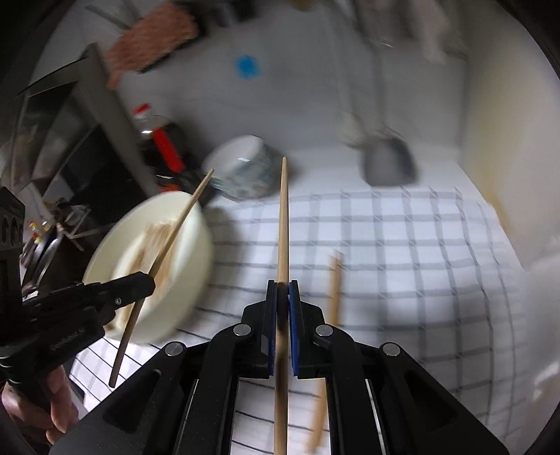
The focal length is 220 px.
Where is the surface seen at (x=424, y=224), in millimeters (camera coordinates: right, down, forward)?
(205, -20, 259)

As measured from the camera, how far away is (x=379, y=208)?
29.1 centimetres

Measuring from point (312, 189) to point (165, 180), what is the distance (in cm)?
29.4

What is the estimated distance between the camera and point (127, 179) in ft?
1.374

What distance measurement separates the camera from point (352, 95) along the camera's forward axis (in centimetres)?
30.1

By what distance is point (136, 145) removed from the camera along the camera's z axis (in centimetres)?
41.0

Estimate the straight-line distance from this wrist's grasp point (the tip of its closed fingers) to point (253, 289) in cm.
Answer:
15.7

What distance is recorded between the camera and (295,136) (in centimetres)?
39.1

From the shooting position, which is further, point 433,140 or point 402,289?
point 433,140

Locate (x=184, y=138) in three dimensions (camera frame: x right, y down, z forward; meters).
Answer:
(-0.198, -0.205, 0.377)

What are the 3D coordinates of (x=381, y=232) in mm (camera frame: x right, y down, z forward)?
(140, -8, 278)

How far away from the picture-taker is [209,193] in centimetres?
45.7

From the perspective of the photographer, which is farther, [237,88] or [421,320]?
[237,88]

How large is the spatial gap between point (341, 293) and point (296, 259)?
0.079m

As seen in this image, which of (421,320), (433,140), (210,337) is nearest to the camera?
(421,320)

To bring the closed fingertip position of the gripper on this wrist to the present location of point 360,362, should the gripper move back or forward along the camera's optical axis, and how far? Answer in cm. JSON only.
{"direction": "back", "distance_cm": 7.1}

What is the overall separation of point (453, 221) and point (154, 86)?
0.611 m

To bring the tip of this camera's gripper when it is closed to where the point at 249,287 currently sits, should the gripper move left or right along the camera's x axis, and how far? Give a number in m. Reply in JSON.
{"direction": "left", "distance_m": 0.043}

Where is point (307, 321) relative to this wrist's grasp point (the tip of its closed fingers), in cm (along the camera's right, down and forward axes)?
(1.0, -0.1, -4.1)

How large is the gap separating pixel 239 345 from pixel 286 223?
103mm

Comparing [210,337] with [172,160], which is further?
[172,160]

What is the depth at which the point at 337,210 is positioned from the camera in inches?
12.25

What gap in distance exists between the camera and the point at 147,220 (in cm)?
40.2

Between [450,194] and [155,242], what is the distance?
524mm

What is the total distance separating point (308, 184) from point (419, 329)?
0.310 m

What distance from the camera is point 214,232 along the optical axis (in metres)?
0.367

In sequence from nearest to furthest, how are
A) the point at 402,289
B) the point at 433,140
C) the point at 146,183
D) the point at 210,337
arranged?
1. the point at 402,289
2. the point at 210,337
3. the point at 433,140
4. the point at 146,183
